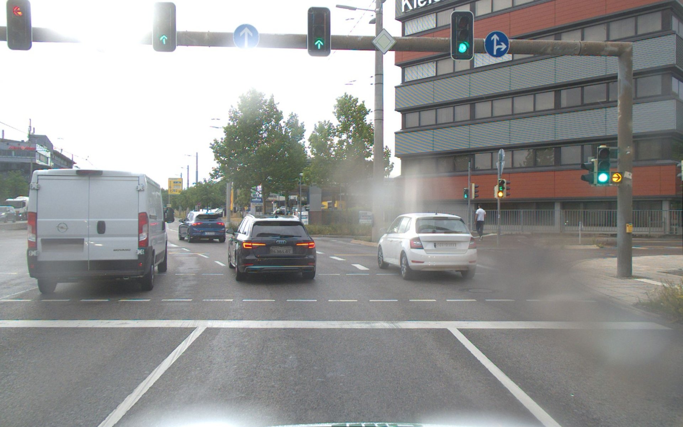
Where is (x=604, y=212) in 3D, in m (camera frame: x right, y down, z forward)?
(18.17, 0.19, 40.58)

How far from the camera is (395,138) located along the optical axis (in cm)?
5219

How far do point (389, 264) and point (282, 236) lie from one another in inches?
160

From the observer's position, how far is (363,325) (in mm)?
7829

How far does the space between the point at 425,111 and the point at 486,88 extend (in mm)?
6451

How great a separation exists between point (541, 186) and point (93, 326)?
39301mm

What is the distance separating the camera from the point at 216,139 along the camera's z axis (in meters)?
45.7

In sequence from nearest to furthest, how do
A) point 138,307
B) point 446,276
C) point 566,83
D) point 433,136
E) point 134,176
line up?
1. point 138,307
2. point 134,176
3. point 446,276
4. point 566,83
5. point 433,136

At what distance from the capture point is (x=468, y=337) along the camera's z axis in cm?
703

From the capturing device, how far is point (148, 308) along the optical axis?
9224 mm

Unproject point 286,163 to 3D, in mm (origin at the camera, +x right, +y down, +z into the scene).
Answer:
(-5118, -3792, 48670)

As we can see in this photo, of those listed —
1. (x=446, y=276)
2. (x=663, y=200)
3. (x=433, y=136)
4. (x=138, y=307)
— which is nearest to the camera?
(x=138, y=307)

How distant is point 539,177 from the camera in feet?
140

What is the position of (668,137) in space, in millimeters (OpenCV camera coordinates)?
(20765, -4446, 37092)

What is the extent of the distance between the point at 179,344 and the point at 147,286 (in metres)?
4.38

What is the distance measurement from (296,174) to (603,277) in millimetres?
32509

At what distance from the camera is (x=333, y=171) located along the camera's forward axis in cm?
3951

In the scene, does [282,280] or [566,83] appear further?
[566,83]

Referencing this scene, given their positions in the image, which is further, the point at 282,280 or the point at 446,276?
the point at 446,276

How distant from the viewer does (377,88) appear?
27.6m

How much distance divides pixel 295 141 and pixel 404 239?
32381mm

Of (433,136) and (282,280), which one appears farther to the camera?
(433,136)

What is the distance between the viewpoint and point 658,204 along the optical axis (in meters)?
38.2
